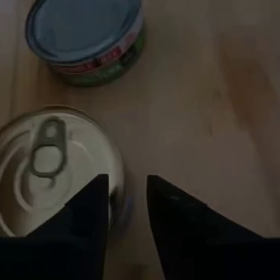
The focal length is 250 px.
The pull-tab tin at pixel (45, 168), relative to the gripper: left side or right side?
left
Suppose you drive the end effector forward by 10 mm. Would you still come up short of the pull-tab tin at pixel (45, 168)?
yes
